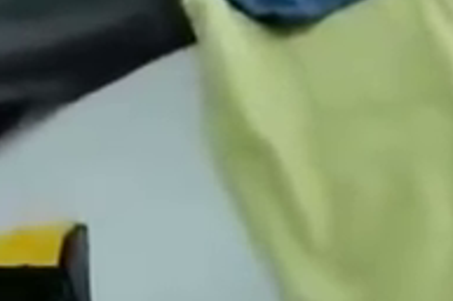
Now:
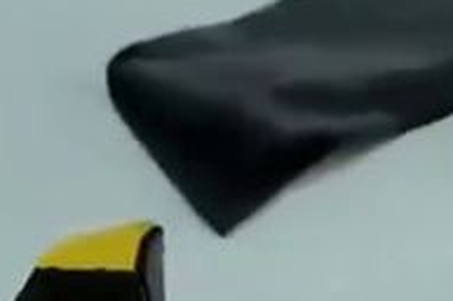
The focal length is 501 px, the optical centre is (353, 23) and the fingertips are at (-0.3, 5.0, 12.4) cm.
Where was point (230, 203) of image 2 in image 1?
out of view
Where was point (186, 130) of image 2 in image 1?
out of view
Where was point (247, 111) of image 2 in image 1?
out of view
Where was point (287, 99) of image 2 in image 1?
out of view
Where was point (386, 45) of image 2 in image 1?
[82, 11]
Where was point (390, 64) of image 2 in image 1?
[79, 29]
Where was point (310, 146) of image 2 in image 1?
out of view
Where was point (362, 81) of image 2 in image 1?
[51, 49]
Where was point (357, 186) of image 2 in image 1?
[37, 151]
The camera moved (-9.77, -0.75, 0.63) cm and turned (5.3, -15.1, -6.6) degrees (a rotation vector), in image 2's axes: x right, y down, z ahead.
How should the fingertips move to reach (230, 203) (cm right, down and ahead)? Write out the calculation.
Match in image 1: out of view, so can't triangulate
Estimated depth ≈ 18.8 cm
Right of the camera ≈ -5.0 cm
Down from the camera ≈ 7.2 cm
From the fingertips = (right, down, depth) − fingertips = (-5.0, 7.2, 18.8) − (-0.3, 5.0, 12.4) = (-4.7, 2.2, 6.4) cm
Between the fingers? no
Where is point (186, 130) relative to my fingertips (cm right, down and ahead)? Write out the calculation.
Match in image 1: out of view, so can't triangulate
Estimated depth ≈ 20.4 cm
Right of the camera ≈ -7.2 cm
Down from the camera ≈ 4.6 cm
From the fingertips = (right, down, depth) − fingertips = (-7.2, 4.6, 20.4) − (-0.3, 5.0, 12.4) = (-6.9, -0.4, 8.0) cm
Between the fingers? no
